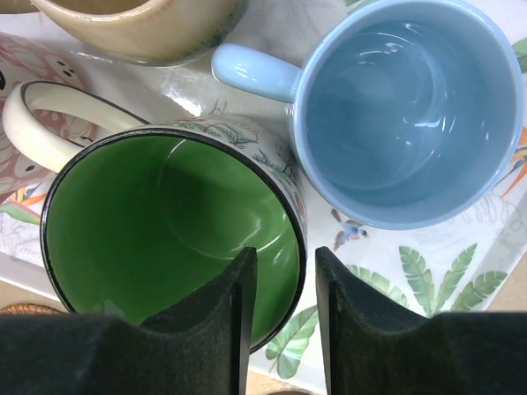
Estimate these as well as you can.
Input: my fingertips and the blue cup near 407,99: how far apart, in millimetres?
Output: 126
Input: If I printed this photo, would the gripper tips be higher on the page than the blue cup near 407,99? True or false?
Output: false
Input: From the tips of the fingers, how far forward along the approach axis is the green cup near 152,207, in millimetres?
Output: 57
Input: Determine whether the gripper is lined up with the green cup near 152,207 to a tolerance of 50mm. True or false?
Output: false
